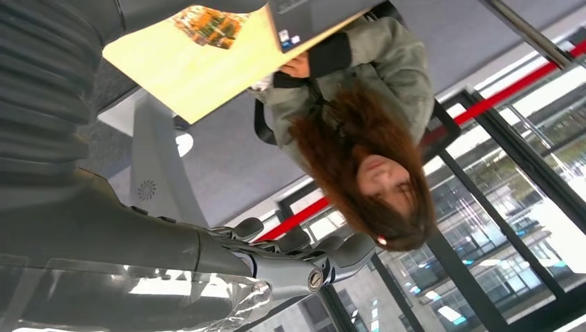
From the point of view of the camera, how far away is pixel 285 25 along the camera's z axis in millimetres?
586

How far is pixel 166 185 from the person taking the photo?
131.2 centimetres

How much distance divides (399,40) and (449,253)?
3.091 meters

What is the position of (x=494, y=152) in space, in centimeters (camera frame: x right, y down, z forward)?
(233.3, -19.8, 340.5)

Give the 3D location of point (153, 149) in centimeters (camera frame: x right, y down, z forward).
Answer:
(-65.1, -9.4, 139.4)

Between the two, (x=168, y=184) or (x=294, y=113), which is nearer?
(x=294, y=113)

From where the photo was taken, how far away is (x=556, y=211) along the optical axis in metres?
3.079

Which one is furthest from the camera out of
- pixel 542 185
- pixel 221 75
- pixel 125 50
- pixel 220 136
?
pixel 542 185

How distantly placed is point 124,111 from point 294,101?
105.0cm

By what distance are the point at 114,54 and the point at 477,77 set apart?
417.1 cm

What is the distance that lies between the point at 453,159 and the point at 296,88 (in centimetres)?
318.5

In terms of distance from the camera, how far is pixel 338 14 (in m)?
0.630

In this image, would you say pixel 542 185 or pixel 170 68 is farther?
pixel 542 185

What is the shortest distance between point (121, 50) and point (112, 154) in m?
1.574

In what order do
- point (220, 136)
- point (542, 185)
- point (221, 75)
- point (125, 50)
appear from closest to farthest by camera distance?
point (125, 50) < point (221, 75) < point (220, 136) < point (542, 185)

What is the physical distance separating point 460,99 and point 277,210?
2680mm

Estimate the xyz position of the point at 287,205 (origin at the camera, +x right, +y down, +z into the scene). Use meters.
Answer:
(-0.069, 0.478, 4.037)

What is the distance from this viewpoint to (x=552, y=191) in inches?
123.06

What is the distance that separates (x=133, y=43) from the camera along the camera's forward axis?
1.585 feet

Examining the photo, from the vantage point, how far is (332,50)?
0.736m

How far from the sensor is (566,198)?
10.006ft

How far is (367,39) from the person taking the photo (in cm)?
74.4

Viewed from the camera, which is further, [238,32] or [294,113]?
[294,113]
